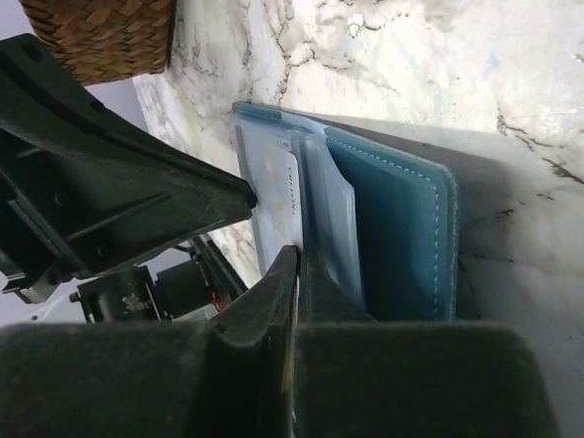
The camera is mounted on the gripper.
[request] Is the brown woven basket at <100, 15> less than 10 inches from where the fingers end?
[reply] yes
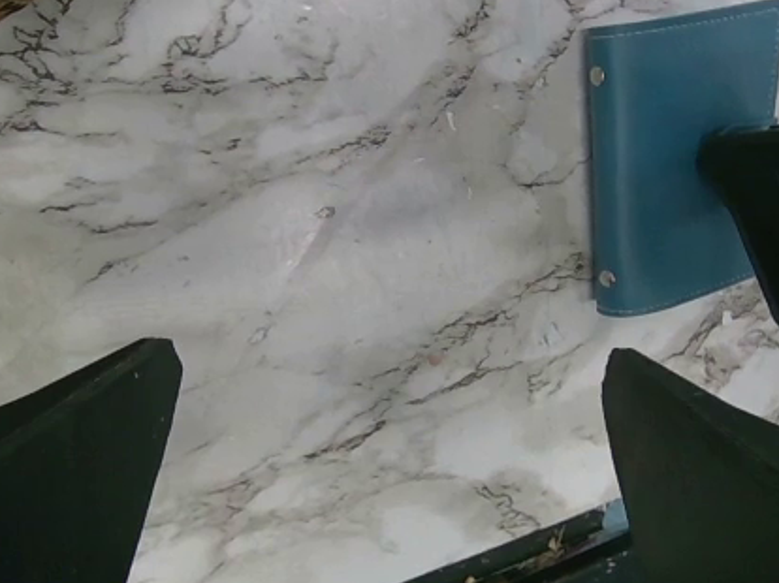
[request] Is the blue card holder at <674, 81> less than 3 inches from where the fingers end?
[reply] no
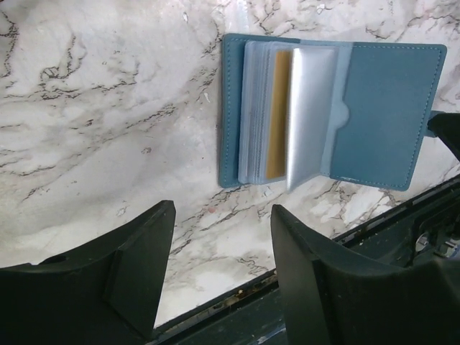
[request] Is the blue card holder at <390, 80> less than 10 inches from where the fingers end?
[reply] yes
